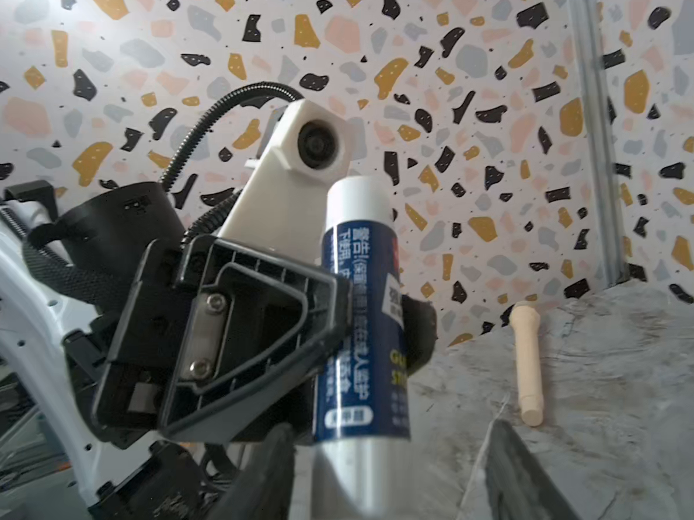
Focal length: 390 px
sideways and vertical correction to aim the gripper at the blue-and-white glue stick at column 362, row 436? 0.006 metres left; 0.004 metres up
